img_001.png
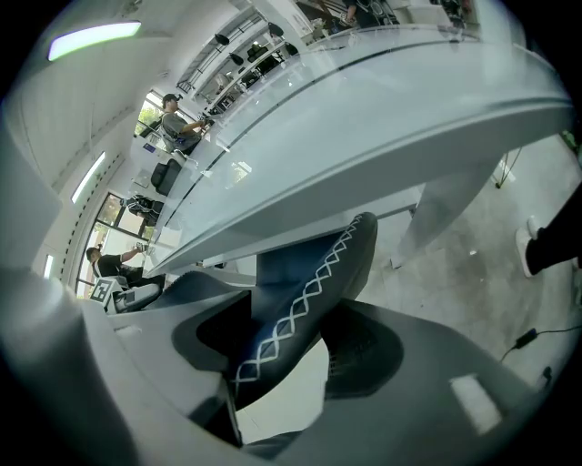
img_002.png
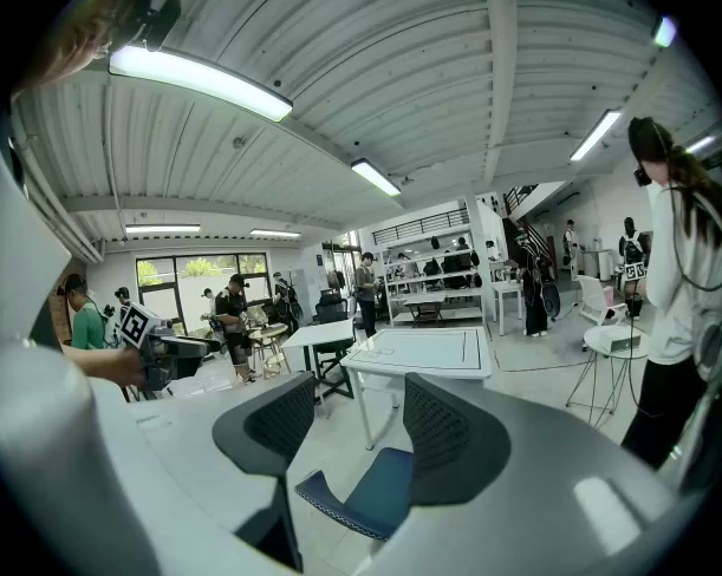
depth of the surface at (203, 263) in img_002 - 3.85 metres
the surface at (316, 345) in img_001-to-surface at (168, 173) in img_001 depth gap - 0.73 metres
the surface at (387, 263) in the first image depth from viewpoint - 0.61 metres
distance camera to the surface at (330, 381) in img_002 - 2.11 metres
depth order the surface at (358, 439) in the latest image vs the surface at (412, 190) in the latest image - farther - The surface at (412, 190) in the latest image
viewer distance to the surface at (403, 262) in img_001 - 0.57 metres
